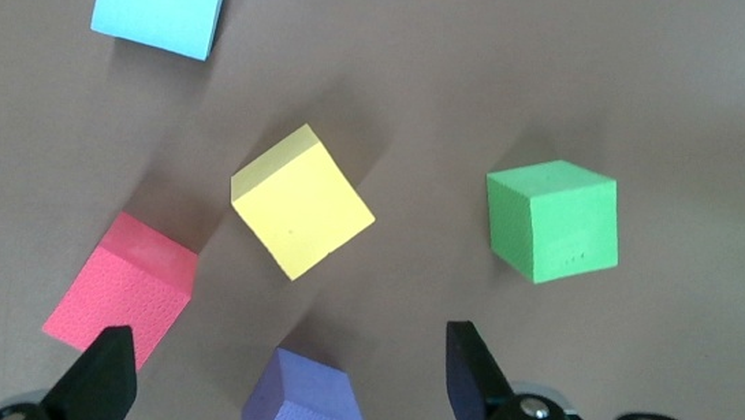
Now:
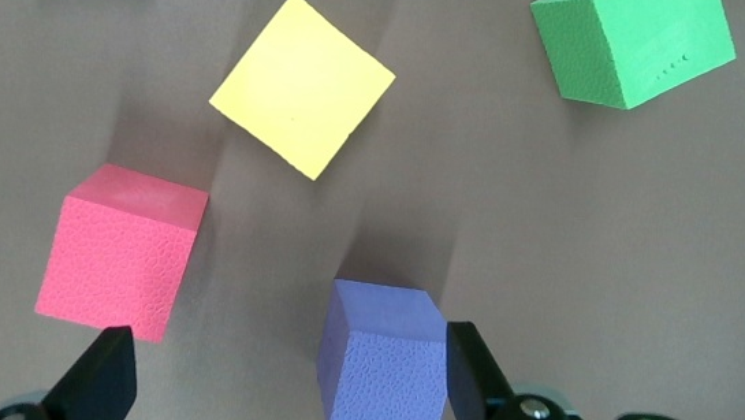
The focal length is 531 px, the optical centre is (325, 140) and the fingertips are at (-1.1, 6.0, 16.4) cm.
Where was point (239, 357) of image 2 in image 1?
[180, 393]
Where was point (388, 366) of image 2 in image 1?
out of view
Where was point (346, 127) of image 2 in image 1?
[327, 248]
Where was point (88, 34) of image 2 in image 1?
[140, 107]
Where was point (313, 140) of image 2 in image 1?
[301, 251]
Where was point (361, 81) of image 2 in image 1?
[347, 215]
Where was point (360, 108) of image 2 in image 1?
[341, 236]
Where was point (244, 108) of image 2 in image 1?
[256, 214]
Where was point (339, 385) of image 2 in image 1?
out of view
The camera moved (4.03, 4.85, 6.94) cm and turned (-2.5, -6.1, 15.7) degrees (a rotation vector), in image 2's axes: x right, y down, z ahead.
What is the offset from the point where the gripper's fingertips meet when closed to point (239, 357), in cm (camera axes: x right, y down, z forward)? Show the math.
Match in image 1: (180, 393)
Lens distortion: small
Without the rotation = (180, 393) rotated by (2.5, 6.1, -15.7) degrees = (308, 383)
Shift in x = 308 − 239 = 69 px
Pixels from centre = 308 − 325 = -17 px
Depth = (focal length × move right − pixels from centre × move ahead) / shift = (531 × 4.03 − (-17) × 6.94) / 69 = (2139.93 − (-117.98)) / 69 = 2257.91 / 69 = 32.7 cm
Right of the camera = (x − centre x) × depth / focal length = (239 − 325) × 32.7 / 531 = -5.3 cm
Down from the camera = (y − centre y) × depth / focal length = (357 − 140) × 32.7 / 531 = 13.4 cm
From the fingertips = (right, down, depth) − fingertips = (-5.3, 13.4, 32.7) − (-1.1, 6.0, 16.4) = (-4.2, 7.4, 16.3) cm
Is that point where the fingertips would close? no
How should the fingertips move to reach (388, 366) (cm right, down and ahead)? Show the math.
Match in image 1: out of view, so can't triangulate
Depth by eye ≈ 27.0 cm
Right of the camera = (x − centre x) × depth / focal length = (388 − 325) × 27.0 / 531 = 3.2 cm
Down from the camera = (y − centre y) × depth / focal length = (366 − 140) × 27.0 / 531 = 11.5 cm
From the fingertips = (right, down, depth) − fingertips = (3.2, 11.5, 27.0) − (-1.1, 6.0, 16.4) = (4.3, 5.5, 10.6) cm
Is that point where the fingertips would close? no
